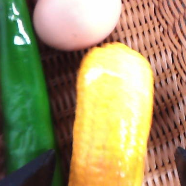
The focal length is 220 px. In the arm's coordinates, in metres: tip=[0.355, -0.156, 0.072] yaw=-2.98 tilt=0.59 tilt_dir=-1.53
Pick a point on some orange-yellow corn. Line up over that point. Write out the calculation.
Orange-yellow corn: at (112, 131)
Where the gripper would land: (117, 154)
Error right in the image ≈ -0.003 m
Error up in the image ≈ 0.013 m
Image right, in the arm's axes = (cos(yaw), sin(yaw)) = (cos(-2.98), sin(-2.98)) = (-0.987, -0.161)
Image up, in the arm's axes = (-sin(yaw), cos(yaw)) = (0.161, -0.987)
Move = error right × image right + error up × image up = -0.003 × (-0.987, -0.161) + 0.013 × (0.161, -0.987) = (0.005, -0.012) m
Target = tip + move = (0.355, -0.156) + (0.005, -0.012) = (0.360, -0.168) m
Length of the move = √(0.005² + (-0.012)²) = 0.013 m
Lined up before the move (within 0.02 m)? 0.013 < 0.02, so yes
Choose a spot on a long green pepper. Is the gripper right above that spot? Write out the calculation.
Long green pepper: at (23, 92)
Where the gripper would land: (117, 154)
Error right in the image ≈ -0.057 m
Error up in the image ≈ 0.037 m
Image right, in the arm's axes = (cos(yaw), sin(yaw)) = (cos(-2.98), sin(-2.98)) = (-0.987, -0.161)
Image up, in the arm's axes = (-sin(yaw), cos(yaw)) = (0.161, -0.987)
Move = error right × image right + error up × image up = -0.057 × (-0.987, -0.161) + 0.037 × (0.161, -0.987) = (0.062, -0.027) m
Target = tip + move = (0.355, -0.156) + (0.062, -0.027) = (0.417, -0.183) m
Length of the move = √(0.062² + (-0.027)²) = 0.068 m
Lined up (within 0.02 m)? 0.068 ≥ 0.02, so no
